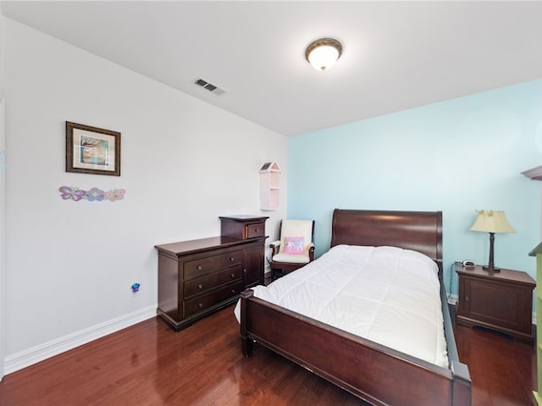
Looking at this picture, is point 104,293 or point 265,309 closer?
point 265,309

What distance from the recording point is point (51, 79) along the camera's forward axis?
195 centimetres

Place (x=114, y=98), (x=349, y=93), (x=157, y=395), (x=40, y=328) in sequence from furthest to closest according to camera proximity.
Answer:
(x=349, y=93) → (x=114, y=98) → (x=40, y=328) → (x=157, y=395)

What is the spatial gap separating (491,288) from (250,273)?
8.86 feet

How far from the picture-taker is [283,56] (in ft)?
6.75

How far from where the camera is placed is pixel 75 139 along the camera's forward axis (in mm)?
2058

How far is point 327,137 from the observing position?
12.9 feet

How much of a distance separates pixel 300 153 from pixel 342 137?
2.85 ft

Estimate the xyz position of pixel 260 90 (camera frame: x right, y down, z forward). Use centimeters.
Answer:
(-11, -135, 269)

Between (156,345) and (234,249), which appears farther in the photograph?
(234,249)

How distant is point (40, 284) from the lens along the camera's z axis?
1.92 m

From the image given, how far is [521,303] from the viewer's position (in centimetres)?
206

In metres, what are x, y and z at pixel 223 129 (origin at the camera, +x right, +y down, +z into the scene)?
(-0.67, -1.07, 3.28)

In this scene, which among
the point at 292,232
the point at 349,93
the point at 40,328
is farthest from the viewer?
the point at 292,232

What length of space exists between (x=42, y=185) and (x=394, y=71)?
333 centimetres

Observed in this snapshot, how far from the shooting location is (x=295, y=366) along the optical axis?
5.92 feet

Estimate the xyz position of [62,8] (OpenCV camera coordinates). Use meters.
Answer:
(-1.46, -1.38, 1.65)

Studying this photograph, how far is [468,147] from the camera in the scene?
2678 millimetres

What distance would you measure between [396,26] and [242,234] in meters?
2.57

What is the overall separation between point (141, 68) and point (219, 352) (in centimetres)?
283

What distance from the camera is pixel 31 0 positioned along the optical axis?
1590mm

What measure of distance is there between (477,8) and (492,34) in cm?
41

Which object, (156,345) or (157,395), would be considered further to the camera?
(156,345)
